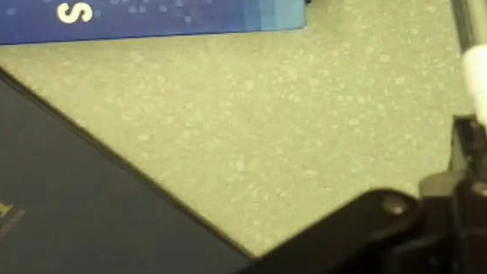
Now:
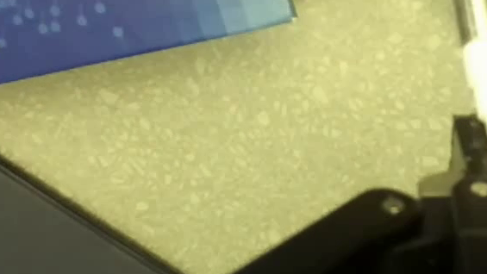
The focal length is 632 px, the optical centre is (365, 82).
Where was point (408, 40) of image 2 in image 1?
[355, 46]
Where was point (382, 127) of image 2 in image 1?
[328, 97]
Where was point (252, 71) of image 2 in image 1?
[249, 53]
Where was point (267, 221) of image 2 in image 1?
[237, 154]
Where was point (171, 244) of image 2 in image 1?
[160, 166]
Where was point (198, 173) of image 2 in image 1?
[193, 117]
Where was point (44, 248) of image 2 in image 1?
[57, 163]
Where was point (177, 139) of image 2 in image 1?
[183, 92]
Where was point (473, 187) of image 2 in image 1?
on the gripper
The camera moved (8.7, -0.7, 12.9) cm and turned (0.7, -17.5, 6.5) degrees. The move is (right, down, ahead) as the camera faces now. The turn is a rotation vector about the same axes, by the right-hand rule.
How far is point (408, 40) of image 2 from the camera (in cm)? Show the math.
Same point in image 1: (355, 46)
Lens distortion: small
Without the rotation = (355, 46) rotated by (-0.7, 17.5, -6.5) degrees = (549, 43)
Shift in x = 549 - 408 = 141 px
Pixels from centre = 549 - 365 = 184 px
Depth = (focal length * move right - pixels from centre * move ahead) / shift = (632 * 8.7 - 184 * 12.9) / 141 = (5498.4 - 2373.6) / 141 = 3124.8 / 141 = 22.2 cm
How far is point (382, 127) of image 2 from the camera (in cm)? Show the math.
Same point in image 1: (328, 97)
Lens distortion: small
Without the rotation = (328, 97) rotated by (-0.7, 17.5, -6.5) degrees = (526, 98)
Shift in x = 526 - 382 = 144 px
Pixels from centre = 526 - 365 = 161 px
Depth = (focal length * move right - pixels from centre * move ahead) / shift = (632 * 8.7 - 161 * 12.9) / 144 = (5498.4 - 2076.9) / 144 = 3421.5 / 144 = 23.8 cm
